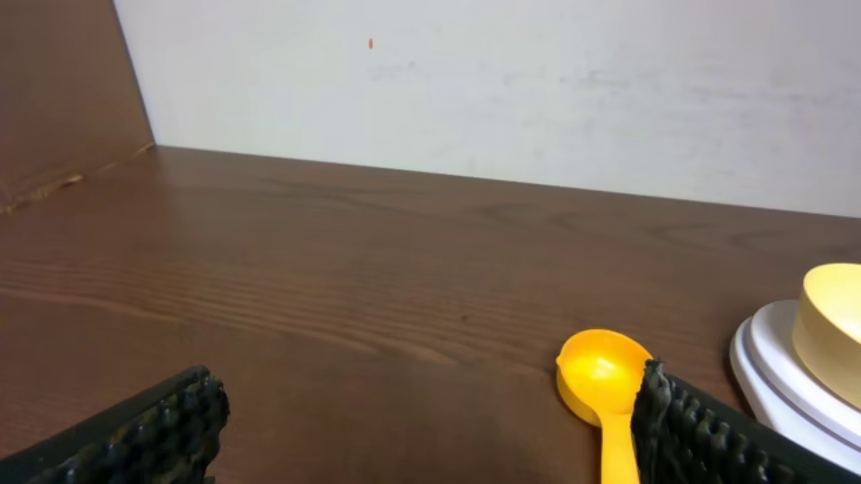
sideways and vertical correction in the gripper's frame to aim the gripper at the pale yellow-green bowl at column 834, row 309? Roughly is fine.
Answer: 24 centimeters to the right; 8 centimeters down
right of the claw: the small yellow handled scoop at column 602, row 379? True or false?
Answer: true
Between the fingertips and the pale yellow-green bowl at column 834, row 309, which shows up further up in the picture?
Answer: the pale yellow-green bowl at column 834, row 309
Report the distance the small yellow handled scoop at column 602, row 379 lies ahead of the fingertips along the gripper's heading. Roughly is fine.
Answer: 16 centimeters
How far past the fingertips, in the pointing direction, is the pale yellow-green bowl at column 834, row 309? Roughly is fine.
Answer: 14 centimeters
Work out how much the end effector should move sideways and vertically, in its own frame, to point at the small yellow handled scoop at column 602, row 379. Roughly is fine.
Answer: 12 centimeters to the right; 15 centimeters down
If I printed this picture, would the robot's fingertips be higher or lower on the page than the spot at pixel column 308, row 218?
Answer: lower
